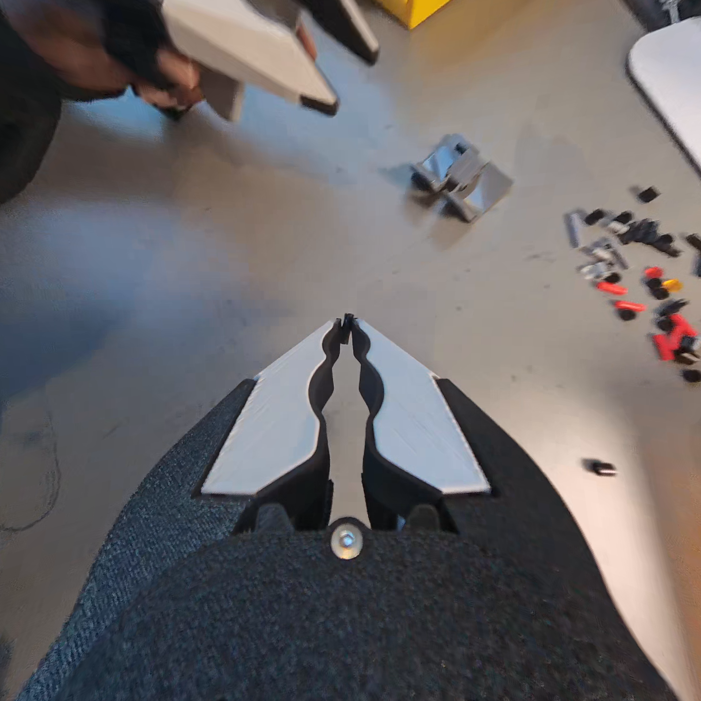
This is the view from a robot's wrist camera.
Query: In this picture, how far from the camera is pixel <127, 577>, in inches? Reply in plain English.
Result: The camera is 2 inches from pixel <127, 577>.
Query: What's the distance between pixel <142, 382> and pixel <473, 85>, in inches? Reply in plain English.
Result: Straight line: 12 inches.
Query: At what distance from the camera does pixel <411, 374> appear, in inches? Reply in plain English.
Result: That's 4 inches.
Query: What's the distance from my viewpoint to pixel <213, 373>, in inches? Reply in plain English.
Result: Maybe 7 inches.
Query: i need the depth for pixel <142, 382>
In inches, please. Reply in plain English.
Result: That's 7 inches.
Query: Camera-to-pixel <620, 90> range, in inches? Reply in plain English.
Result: About 9 inches.
